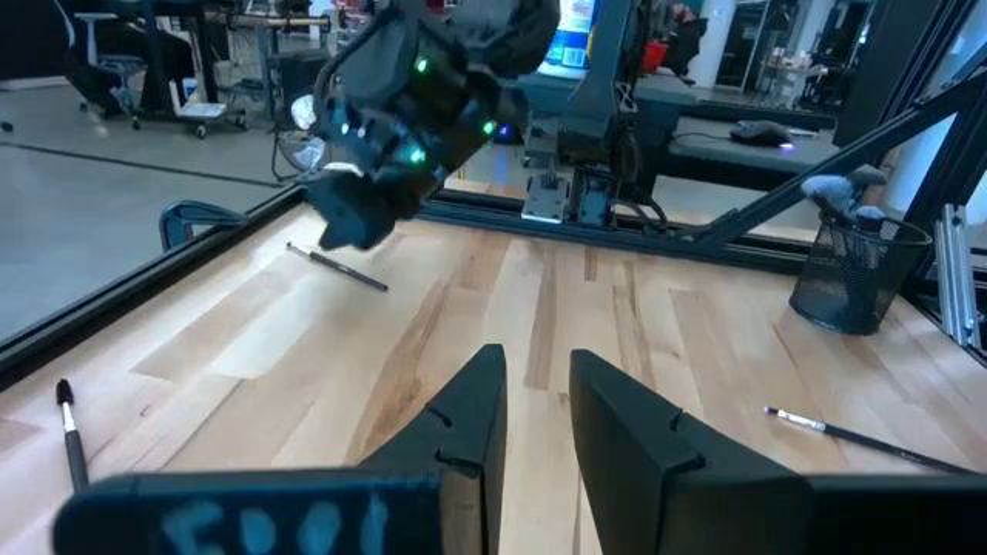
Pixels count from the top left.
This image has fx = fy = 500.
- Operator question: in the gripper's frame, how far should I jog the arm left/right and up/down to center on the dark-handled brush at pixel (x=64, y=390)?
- Left: 283 mm, down: 114 mm.
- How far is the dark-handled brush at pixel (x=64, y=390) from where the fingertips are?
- Approx. 349 mm.
